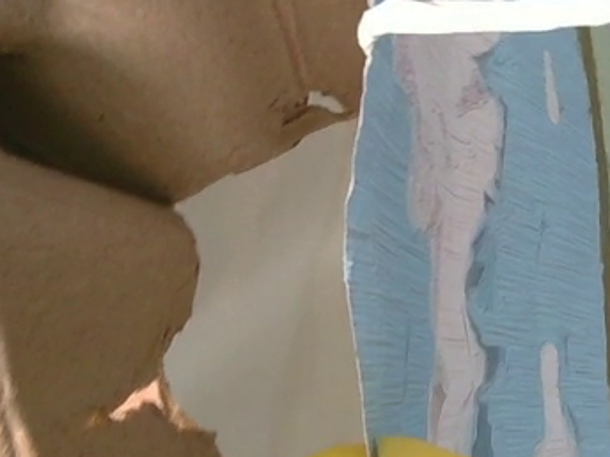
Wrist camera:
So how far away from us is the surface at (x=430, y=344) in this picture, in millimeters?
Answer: 111 mm.
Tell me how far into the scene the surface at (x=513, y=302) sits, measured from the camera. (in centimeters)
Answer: 13.8 cm.
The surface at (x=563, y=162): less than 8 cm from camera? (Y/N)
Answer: N.
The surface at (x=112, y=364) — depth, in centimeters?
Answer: 10.0 cm.
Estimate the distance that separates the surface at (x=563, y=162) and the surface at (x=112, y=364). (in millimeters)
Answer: 114 mm.
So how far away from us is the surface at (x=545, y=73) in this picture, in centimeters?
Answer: 15.8 cm.
